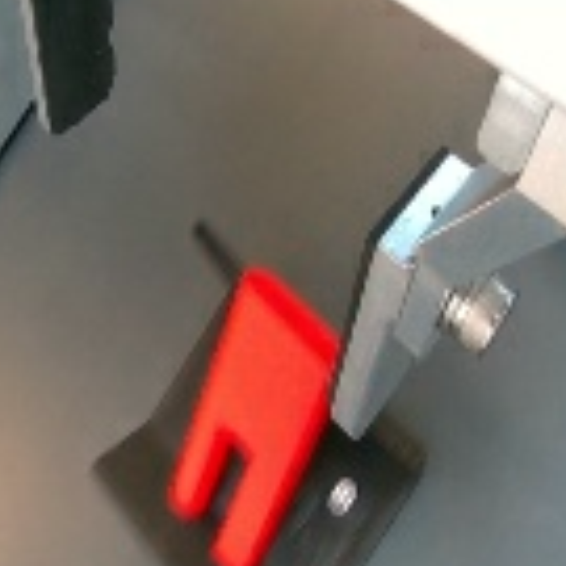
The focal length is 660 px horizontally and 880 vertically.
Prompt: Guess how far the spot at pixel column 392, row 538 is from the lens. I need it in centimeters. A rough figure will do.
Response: 32 cm

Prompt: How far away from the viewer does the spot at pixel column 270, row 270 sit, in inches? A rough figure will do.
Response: 14 in

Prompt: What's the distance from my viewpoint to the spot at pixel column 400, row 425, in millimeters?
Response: 327 mm

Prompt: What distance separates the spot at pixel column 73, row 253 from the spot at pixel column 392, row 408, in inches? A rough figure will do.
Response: 8 in

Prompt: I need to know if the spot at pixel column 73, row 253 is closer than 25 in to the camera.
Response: Yes

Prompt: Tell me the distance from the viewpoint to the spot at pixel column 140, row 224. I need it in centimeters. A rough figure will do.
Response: 38 cm

